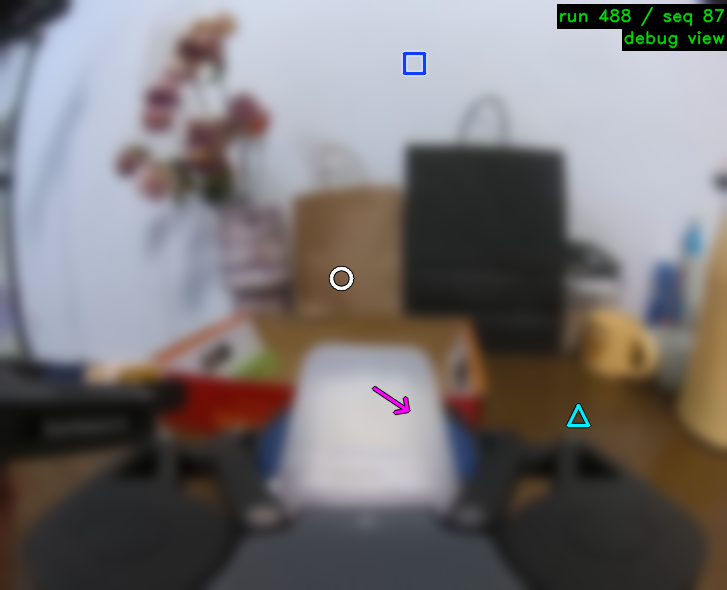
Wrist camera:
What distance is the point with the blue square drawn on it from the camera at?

About 55.9 centimeters.

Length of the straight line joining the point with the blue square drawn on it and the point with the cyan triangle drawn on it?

Just about 64.2 centimeters.

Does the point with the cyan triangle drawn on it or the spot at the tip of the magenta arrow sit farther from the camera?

The point with the cyan triangle drawn on it lies farther out.

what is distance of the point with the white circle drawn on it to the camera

The depth is 60.0 centimeters.

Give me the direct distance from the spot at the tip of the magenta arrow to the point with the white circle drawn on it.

approx 50.6 centimeters

